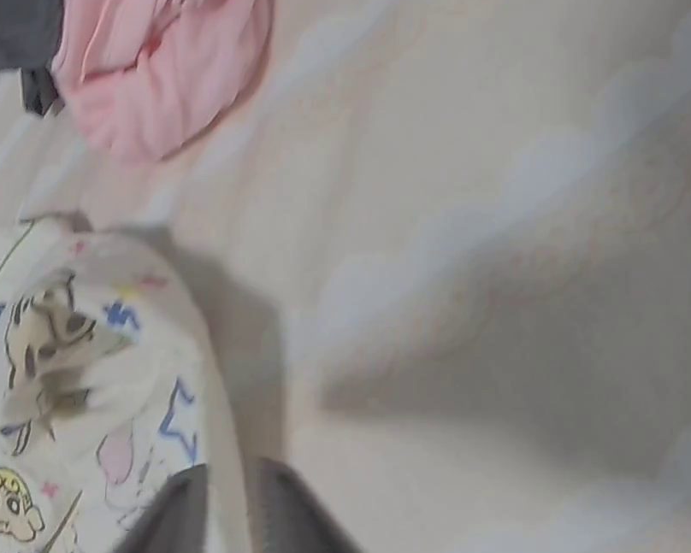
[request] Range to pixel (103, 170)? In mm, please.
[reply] 183
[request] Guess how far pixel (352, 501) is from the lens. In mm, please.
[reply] 117
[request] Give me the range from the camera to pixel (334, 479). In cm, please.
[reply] 12.0
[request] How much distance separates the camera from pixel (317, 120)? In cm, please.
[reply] 13.6
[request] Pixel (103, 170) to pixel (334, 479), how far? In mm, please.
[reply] 166
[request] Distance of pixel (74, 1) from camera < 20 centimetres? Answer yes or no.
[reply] Yes
